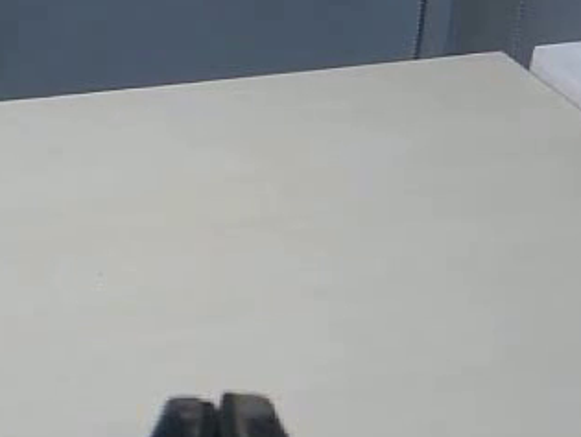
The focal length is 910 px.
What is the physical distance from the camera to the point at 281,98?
2.163ft

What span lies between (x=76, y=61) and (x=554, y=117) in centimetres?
50.3

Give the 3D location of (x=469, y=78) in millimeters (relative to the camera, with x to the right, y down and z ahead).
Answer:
(132, -104, 689)

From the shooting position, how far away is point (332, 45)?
40.43 inches

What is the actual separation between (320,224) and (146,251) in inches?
3.93

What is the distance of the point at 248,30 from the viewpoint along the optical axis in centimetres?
97.8

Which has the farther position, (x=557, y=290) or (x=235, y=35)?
(x=235, y=35)

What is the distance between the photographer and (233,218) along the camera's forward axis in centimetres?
52.2

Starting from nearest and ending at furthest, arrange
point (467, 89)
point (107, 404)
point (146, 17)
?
point (107, 404), point (467, 89), point (146, 17)

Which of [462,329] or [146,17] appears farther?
[146,17]

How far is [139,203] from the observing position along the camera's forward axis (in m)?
0.534

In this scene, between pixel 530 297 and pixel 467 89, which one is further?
pixel 467 89

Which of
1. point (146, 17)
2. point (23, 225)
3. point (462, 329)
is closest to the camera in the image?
point (462, 329)

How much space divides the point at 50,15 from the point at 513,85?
46.7 cm

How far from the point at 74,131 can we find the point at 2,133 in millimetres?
49

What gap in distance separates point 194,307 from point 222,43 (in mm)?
575

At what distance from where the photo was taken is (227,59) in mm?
987

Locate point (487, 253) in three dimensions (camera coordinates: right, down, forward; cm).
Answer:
(10.5, 1.9, 49.6)

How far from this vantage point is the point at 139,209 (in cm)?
52.8

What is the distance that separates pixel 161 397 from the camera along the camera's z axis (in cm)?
39.6

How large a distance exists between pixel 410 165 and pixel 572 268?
0.130 meters

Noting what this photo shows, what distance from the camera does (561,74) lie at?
2.223 ft

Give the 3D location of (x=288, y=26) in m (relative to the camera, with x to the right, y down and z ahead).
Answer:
(-0.002, -0.209, 0.994)
